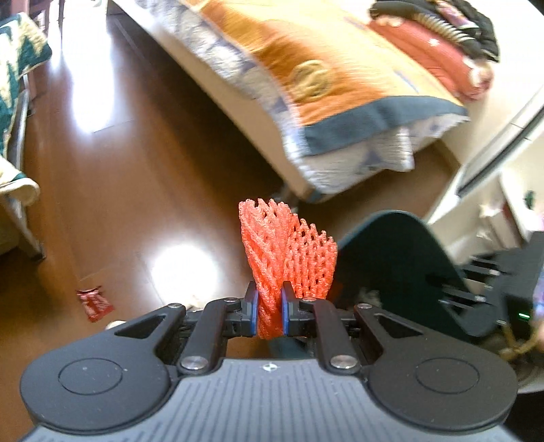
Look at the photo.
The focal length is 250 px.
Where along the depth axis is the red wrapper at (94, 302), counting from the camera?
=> Roughly 386mm.
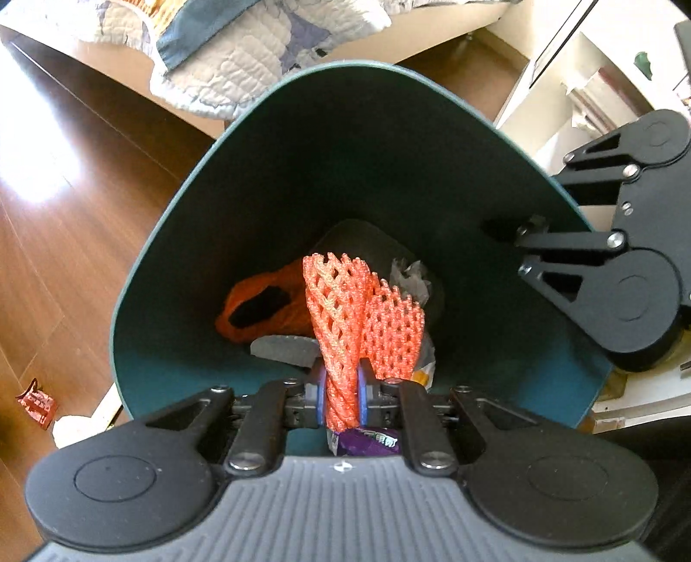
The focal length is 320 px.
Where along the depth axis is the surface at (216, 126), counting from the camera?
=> Roughly 297mm.
